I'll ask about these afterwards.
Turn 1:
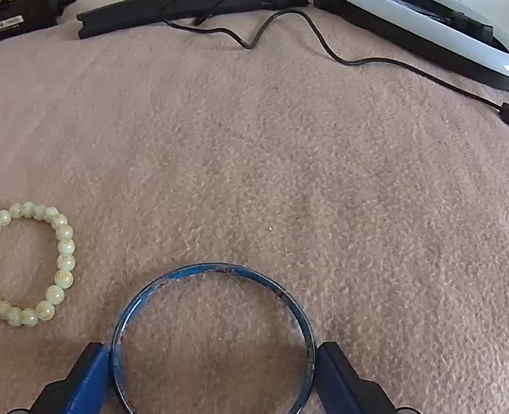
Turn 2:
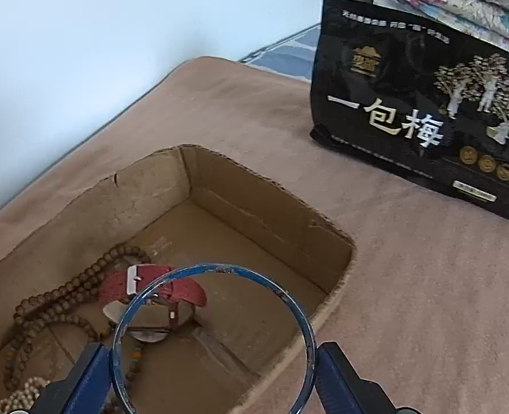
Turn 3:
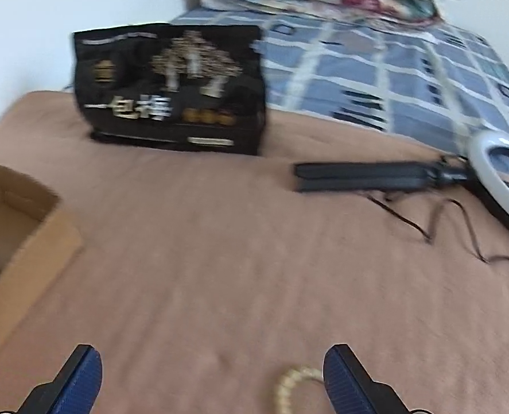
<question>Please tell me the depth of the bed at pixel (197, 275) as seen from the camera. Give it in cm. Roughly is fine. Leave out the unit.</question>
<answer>29</answer>
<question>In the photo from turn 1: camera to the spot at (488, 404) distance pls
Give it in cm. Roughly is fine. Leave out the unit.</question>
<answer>10</answer>
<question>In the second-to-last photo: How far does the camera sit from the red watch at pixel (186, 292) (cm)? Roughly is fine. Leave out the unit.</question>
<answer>19</answer>
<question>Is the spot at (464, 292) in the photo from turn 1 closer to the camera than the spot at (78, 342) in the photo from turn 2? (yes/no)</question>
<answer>Yes</answer>
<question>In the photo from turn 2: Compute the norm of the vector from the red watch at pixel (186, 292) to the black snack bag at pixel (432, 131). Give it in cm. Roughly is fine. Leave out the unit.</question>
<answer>25</answer>
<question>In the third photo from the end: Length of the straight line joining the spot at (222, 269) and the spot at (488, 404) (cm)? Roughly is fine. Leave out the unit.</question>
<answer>12</answer>
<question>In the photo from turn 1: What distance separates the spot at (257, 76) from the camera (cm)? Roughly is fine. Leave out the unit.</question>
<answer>22</answer>
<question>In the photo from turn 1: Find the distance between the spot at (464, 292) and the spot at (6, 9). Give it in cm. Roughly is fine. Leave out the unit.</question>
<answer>43</answer>
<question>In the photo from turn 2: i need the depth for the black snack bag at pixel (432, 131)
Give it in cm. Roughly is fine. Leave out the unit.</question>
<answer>29</answer>
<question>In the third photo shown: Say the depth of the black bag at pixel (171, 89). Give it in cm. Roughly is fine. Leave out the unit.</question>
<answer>37</answer>
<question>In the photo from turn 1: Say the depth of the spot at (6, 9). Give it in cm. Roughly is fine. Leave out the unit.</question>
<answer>25</answer>
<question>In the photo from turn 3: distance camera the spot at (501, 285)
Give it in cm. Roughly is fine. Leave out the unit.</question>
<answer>29</answer>
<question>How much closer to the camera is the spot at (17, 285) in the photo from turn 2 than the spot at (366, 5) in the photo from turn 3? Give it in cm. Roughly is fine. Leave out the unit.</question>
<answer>61</answer>
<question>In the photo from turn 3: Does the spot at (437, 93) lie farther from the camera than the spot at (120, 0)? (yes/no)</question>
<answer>No</answer>
